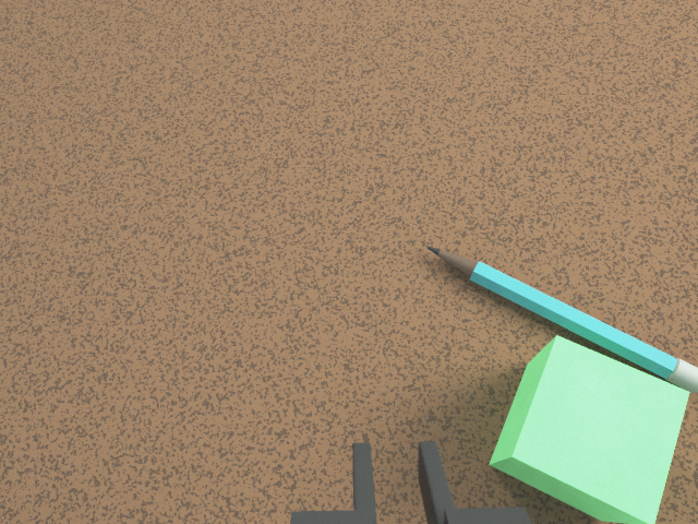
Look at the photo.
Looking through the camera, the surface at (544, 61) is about 31.3 centimetres away.
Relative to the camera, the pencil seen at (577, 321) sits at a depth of 24.1 centimetres.
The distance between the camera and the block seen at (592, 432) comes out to 18.7 centimetres.
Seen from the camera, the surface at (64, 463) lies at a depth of 24.2 centimetres.
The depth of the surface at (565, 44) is 31.7 centimetres.
